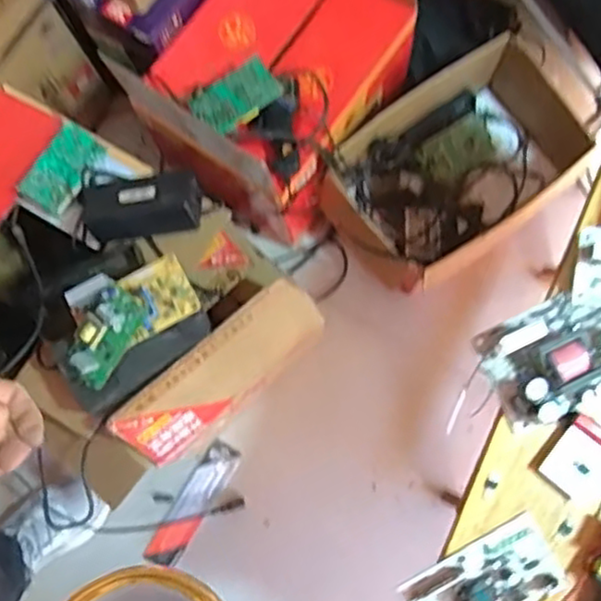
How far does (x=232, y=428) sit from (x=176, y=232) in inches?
16.43

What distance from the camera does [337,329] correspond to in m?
1.293

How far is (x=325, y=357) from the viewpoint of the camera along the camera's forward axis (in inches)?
50.65

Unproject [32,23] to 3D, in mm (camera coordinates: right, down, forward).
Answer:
(-404, -419, 1080)

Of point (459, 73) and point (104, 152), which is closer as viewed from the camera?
point (104, 152)

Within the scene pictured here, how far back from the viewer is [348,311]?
1291 mm

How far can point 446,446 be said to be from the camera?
1.201m

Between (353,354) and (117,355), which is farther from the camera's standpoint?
(353,354)

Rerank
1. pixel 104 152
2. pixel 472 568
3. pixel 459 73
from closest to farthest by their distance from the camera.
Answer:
pixel 472 568
pixel 104 152
pixel 459 73

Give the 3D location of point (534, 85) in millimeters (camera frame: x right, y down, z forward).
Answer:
(423, -388, 1231)

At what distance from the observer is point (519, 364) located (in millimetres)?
689

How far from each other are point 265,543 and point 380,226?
582 mm

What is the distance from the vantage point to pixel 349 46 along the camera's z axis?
3.544 ft

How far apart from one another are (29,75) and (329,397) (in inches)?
28.92

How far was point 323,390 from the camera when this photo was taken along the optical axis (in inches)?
50.20

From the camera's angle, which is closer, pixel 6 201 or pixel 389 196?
pixel 6 201

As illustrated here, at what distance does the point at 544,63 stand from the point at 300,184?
59.7 centimetres

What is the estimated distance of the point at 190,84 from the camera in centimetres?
108.9

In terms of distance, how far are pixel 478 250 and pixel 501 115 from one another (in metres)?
0.330

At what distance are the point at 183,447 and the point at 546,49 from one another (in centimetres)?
99.1

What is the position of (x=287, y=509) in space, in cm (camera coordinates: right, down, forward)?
(-2.3, 36.4, 121.4)

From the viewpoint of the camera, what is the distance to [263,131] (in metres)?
1.005

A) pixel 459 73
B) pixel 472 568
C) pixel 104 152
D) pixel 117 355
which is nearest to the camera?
pixel 472 568
